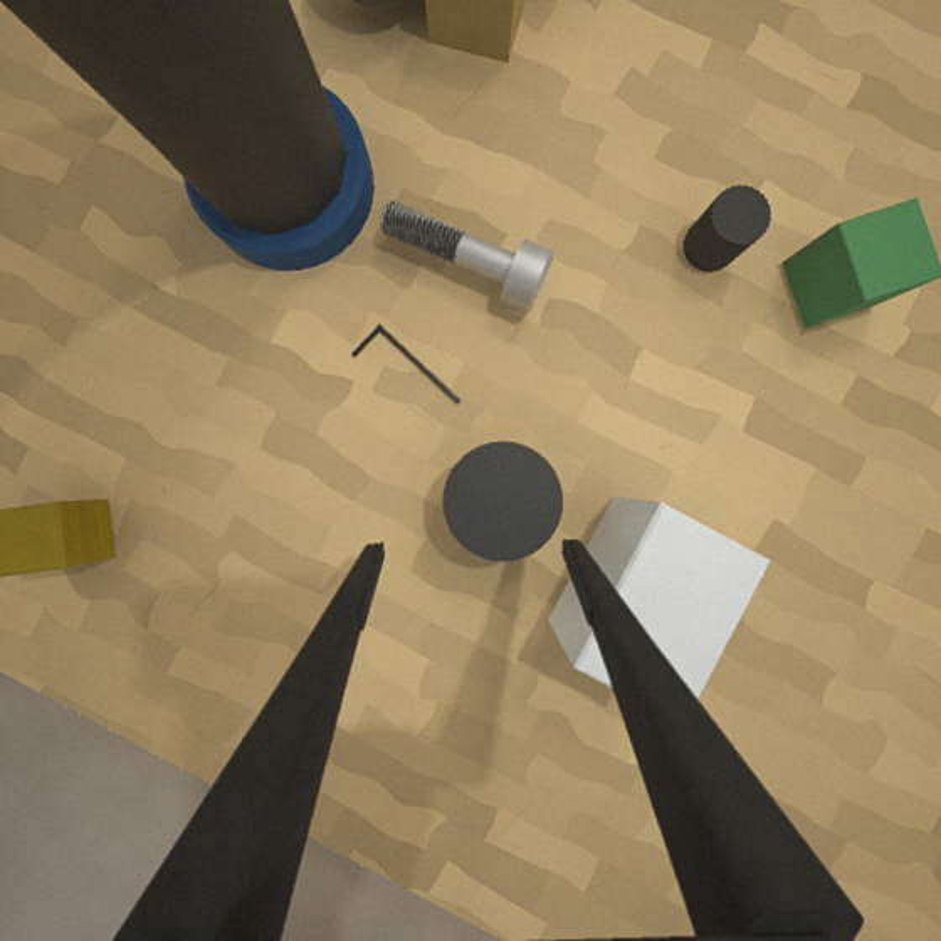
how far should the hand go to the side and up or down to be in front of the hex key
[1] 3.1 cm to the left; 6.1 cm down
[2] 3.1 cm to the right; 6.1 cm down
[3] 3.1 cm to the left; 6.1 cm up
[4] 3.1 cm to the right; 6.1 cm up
[3] 3.1 cm to the left; 6.1 cm up

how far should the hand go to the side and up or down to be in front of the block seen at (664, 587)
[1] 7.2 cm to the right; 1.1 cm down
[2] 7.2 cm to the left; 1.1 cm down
[1] 7.2 cm to the right; 1.1 cm down

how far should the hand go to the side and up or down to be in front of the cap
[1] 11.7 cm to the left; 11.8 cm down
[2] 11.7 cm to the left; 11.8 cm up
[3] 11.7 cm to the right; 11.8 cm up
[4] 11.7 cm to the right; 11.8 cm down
[3] 11.7 cm to the right; 11.8 cm up

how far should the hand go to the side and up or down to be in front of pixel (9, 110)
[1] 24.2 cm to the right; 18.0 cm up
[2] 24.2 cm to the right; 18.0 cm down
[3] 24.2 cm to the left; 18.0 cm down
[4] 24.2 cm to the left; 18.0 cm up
[4] 24.2 cm to the left; 18.0 cm up

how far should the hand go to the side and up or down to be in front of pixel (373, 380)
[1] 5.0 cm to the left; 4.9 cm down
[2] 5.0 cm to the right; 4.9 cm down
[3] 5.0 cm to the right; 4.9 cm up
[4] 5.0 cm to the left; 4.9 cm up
[4] 5.0 cm to the left; 4.9 cm up

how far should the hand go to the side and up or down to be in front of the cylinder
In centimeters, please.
1.3 cm to the right; 0.8 cm up.

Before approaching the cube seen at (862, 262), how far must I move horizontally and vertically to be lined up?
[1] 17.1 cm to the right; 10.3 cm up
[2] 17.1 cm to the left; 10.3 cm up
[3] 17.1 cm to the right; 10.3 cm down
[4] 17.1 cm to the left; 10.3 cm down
[1] 17.1 cm to the right; 10.3 cm up

